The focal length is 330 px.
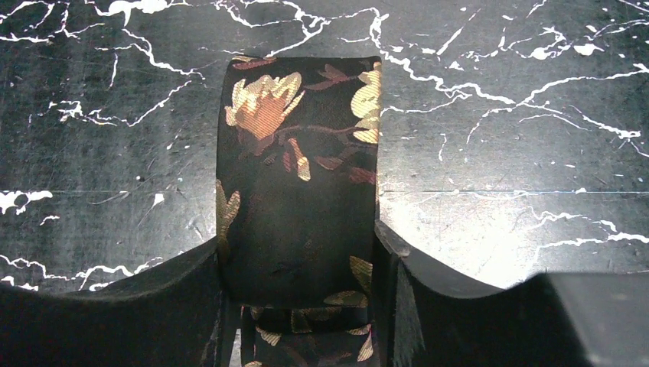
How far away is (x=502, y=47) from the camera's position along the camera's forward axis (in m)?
0.161

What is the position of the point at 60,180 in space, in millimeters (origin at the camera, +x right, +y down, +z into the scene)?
(-128, -3, 158)

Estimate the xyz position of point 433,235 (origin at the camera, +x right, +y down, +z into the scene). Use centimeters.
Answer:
(5.0, 2.2, 15.4)

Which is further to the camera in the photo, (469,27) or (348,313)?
(469,27)

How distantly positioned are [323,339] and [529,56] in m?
0.160

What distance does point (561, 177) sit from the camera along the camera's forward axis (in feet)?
0.510

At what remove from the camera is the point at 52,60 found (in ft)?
0.535

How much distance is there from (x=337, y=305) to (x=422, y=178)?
0.261 ft

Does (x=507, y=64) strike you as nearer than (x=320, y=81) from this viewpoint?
No

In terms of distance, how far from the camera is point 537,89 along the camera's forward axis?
159mm

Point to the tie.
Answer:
(298, 153)

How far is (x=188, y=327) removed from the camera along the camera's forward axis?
0.243 feet

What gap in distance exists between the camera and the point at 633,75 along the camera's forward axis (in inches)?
6.25

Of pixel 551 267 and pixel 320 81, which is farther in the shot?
pixel 551 267

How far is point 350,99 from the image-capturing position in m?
0.103

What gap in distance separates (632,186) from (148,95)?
23.6cm

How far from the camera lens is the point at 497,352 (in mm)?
44

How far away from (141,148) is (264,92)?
89 mm
